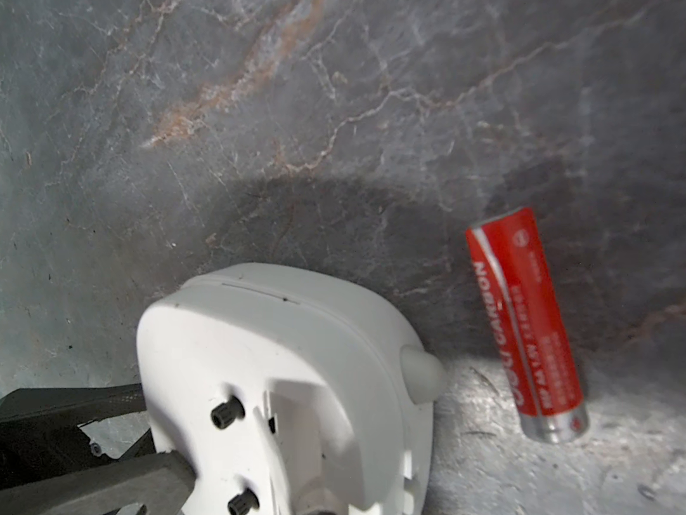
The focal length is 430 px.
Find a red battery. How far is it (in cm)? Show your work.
Position in the image: (506, 244)
Edges: (497, 218), (559, 442)
Apparent span = √((559 − 497)² + (442 − 218)²) = 232 px
True span ≈ 4.7 cm
Depth = focal length × true span / apparent span = 430 × 4.7 / 232 = 8.7 cm
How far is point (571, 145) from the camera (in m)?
0.085
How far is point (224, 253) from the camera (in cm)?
15.7
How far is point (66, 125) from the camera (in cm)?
19.6
